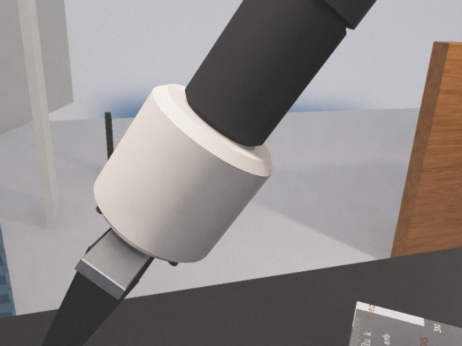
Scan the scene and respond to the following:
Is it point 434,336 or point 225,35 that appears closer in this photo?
point 225,35

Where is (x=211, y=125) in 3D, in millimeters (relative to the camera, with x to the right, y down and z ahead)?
(-8, -19, 169)

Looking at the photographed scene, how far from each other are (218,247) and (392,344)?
176.0cm

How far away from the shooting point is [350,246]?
221.0 cm

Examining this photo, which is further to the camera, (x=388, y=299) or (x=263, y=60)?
(x=388, y=299)

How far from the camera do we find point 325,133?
13.805 ft

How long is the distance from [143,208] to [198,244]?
28 mm

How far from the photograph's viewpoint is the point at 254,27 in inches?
6.15

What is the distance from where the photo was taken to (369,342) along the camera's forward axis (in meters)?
0.420

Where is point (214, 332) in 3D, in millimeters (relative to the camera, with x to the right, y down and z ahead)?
(-21, 197, 532)

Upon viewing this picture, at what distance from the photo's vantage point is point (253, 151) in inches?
7.05

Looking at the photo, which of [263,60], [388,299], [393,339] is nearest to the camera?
[263,60]

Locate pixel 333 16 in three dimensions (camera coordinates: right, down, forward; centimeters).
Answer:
(3.6, -5.6, 15.4)

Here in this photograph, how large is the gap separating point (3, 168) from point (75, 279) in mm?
3234

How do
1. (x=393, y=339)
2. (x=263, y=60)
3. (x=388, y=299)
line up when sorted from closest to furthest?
(x=263, y=60) < (x=393, y=339) < (x=388, y=299)

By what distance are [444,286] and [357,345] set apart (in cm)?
29.8

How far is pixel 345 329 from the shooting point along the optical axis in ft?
1.790

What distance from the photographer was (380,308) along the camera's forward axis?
468mm

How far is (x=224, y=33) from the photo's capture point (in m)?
0.168

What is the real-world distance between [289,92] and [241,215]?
7.701 feet

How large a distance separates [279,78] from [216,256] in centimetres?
196.4

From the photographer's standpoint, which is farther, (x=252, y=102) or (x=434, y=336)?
(x=434, y=336)

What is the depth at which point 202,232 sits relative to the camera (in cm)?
17.7
